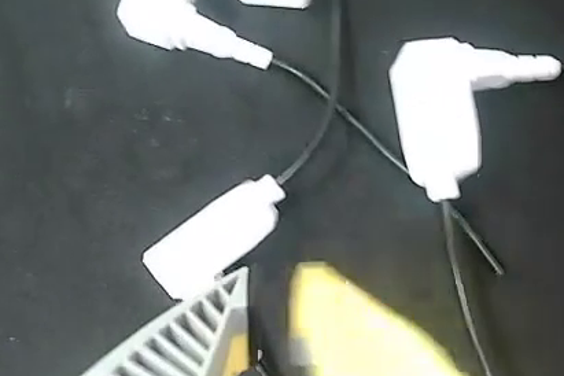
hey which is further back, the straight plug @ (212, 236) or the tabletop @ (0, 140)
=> The tabletop.
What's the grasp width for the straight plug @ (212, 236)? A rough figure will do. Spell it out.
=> Twenty-three millimetres.
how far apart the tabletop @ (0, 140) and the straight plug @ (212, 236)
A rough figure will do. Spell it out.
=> One hundred nine millimetres.
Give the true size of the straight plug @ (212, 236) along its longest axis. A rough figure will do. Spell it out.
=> Fifty-seven millimetres.
